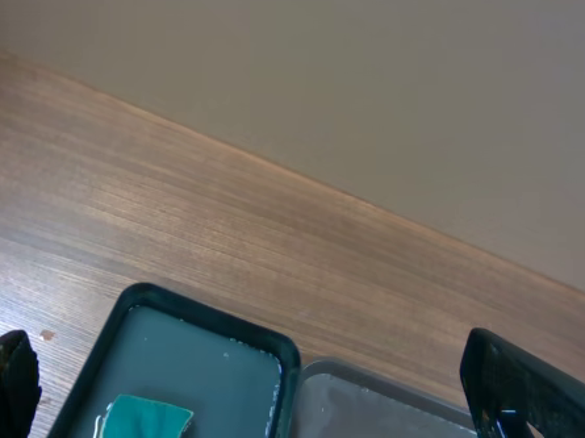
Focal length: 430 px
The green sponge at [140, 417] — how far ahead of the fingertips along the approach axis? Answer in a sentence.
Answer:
In the gripper's forward direction, the gap from the tips to the green sponge at [140, 417] measures 167 mm.
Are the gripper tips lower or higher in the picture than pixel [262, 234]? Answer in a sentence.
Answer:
The gripper tips are lower in the picture.
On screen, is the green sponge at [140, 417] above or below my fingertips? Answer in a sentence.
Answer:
In the photo, the green sponge at [140, 417] is below the fingertips.
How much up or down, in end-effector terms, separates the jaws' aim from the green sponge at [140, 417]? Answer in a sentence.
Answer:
Measured in the wrist cam image, the green sponge at [140, 417]'s vertical distance from the end effector's aim line is 244 mm down.
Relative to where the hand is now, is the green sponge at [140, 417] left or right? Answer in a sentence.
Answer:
To reach the green sponge at [140, 417], the hand has to go left.
